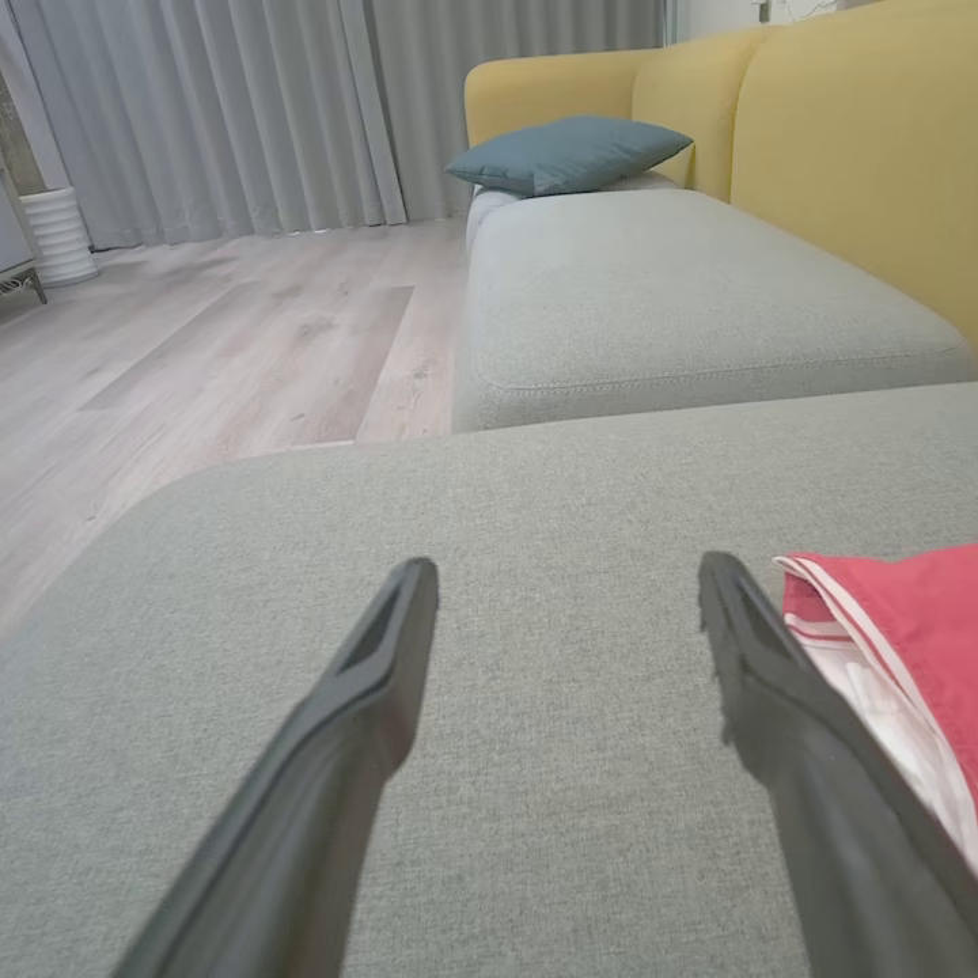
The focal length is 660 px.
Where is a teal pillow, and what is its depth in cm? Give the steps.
Position in the image: (573, 154)
Endpoints: (450, 172), (689, 138)
Apparent span = sqrt((689 - 450)**2 + (172 - 138)**2) = 241 px
Actual span ~ 63.5 cm
Distance = focal length * actual span / apparent span = 660 * 63.5 / 241 = 173.9 cm
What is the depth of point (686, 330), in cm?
69.5
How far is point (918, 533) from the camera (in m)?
0.33
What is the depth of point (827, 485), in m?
0.37
